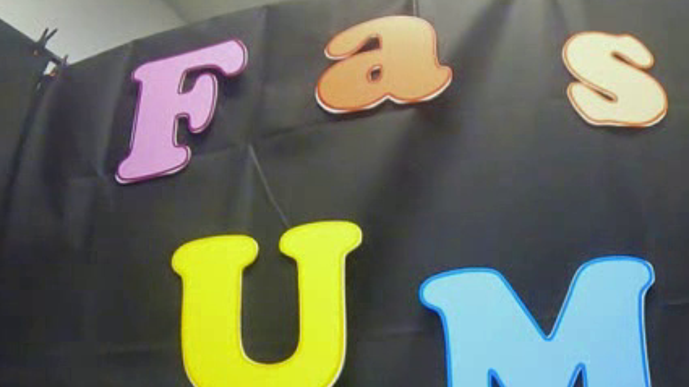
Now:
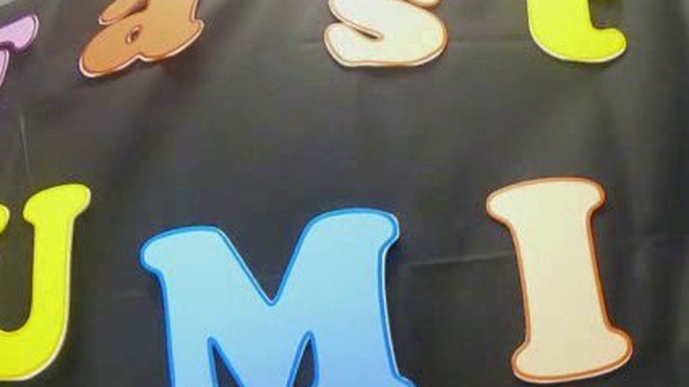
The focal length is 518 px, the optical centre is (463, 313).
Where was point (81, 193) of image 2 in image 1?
[352, 231]
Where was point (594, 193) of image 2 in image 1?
out of view
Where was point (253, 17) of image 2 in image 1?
[493, 67]
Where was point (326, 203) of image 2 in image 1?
[589, 250]
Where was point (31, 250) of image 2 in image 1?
[293, 284]
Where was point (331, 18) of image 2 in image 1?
[570, 77]
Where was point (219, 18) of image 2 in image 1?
[461, 66]
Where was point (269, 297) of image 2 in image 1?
[546, 333]
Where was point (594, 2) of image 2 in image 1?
out of view
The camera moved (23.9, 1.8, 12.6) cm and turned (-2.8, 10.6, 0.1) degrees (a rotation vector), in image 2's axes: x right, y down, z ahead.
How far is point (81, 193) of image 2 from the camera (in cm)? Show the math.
In image 1: (352, 231)
Lens distortion: too large to triangulate
Estimated depth ≈ 58.2 cm
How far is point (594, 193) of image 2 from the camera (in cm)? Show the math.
In image 1: out of view, so can't triangulate
Estimated depth ≈ 71.9 cm
